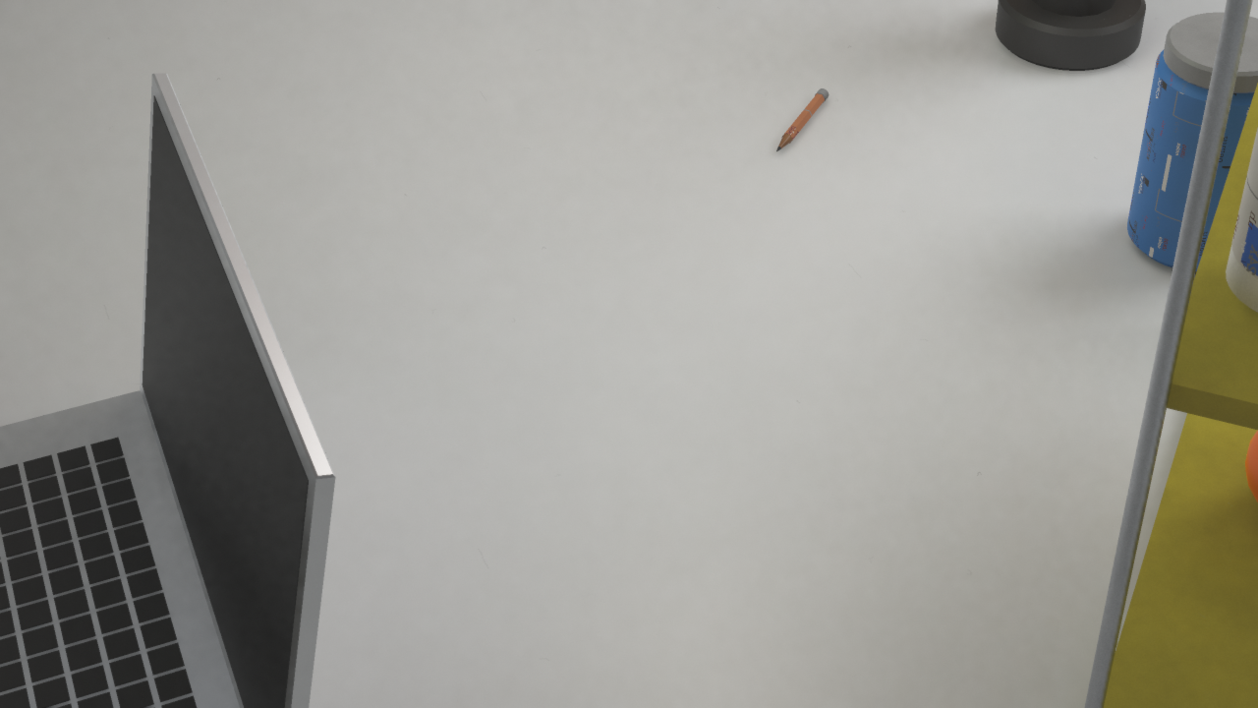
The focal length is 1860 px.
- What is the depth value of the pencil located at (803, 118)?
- 133.0 cm.
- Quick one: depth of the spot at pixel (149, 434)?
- Somewhere near 107.5 cm.
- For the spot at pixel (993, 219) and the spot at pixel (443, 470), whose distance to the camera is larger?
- Probably the spot at pixel (993, 219).
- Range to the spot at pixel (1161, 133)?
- 114.7 cm or so.
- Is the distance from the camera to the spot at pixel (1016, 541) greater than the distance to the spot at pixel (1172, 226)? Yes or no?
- no
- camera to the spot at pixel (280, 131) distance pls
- Roughly 134.7 cm.
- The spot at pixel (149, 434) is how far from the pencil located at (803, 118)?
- Best guess: 52.1 cm.
